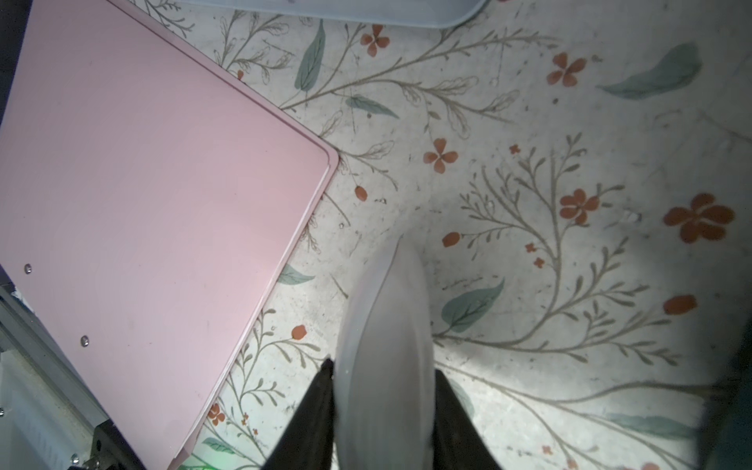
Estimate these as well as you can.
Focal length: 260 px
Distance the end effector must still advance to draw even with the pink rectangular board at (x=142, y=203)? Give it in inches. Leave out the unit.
4.5

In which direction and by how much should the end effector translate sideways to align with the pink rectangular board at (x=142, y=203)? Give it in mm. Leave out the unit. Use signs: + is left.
+167

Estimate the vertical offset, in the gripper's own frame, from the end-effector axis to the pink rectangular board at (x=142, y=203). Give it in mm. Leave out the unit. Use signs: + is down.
-22

